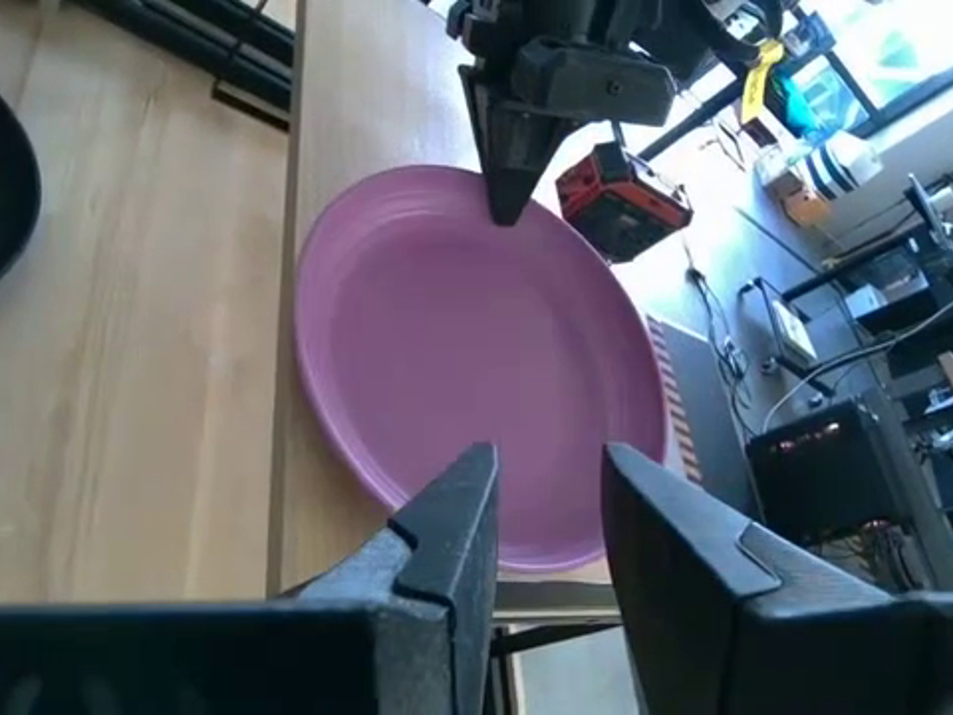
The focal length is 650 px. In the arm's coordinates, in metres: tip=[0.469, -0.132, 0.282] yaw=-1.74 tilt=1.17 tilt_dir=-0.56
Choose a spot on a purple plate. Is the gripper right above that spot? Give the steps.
Purple plate: pixel (473, 336)
Where the gripper would land: (87, 698)
Offset right in the picture ≈ 0.081 m
Offset up in the picture ≈ 0.151 m
Picture right, in the arm's axes = (cos(yaw), sin(yaw)) = (cos(-1.74), sin(-1.74)) = (-0.168, -0.986)
Picture up, in the arm's axes = (-sin(yaw), cos(yaw)) = (0.986, -0.168)
Move = offset right × picture right + offset up × picture up = 0.081 × (-0.168, -0.986) + 0.151 × (0.986, -0.168) = (0.135, -0.105) m
New position = tip + move = (0.469, -0.132) + (0.135, -0.105) = (0.604, -0.237) m
Distance to move = √(0.135² + (-0.105)²) = 0.171 m
Lined up (within 0.02 m)? 0.171 ≥ 0.02, so no
